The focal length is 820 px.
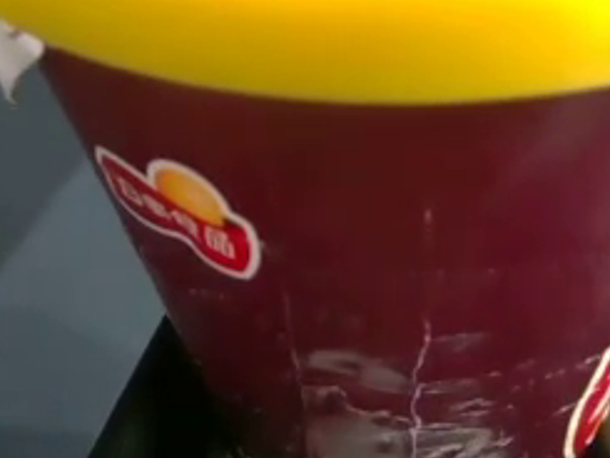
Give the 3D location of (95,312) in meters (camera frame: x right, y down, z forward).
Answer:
(-0.083, 0.033, 0.320)

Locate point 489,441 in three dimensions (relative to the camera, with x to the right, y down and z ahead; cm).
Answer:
(1.6, 1.9, 7.0)

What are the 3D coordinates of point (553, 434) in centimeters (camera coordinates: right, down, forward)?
(2.3, 1.9, 7.3)

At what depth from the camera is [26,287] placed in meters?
0.32

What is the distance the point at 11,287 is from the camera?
320 mm

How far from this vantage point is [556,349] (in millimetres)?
61

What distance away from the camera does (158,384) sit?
0.09 m

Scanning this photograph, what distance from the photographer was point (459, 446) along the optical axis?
70 millimetres

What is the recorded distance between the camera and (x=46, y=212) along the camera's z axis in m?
0.35

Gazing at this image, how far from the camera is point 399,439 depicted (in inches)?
2.72

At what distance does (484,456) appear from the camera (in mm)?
73

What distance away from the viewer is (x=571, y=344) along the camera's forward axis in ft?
0.20
